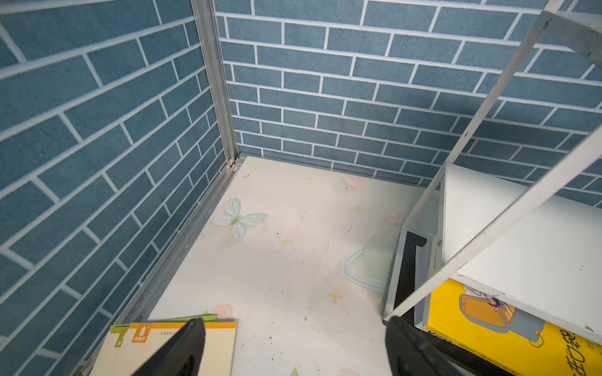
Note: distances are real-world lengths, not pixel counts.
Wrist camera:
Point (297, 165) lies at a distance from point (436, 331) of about 468 mm.
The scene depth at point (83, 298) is 321 mm.
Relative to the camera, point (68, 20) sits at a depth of 249 mm.
